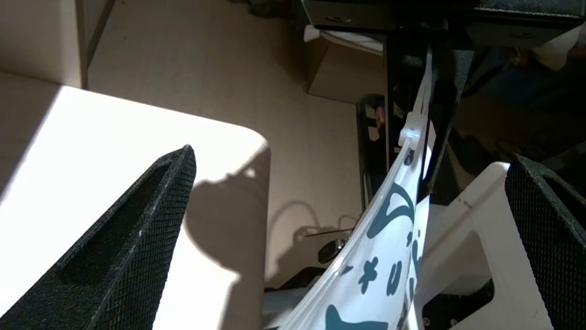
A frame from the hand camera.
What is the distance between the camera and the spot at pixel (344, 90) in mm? 1766
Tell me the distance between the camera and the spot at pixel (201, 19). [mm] 1869
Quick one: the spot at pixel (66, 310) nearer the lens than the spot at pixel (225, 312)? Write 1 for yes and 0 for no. 1
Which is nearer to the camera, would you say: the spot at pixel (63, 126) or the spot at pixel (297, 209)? spot at pixel (63, 126)
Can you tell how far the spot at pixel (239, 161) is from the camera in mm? 418
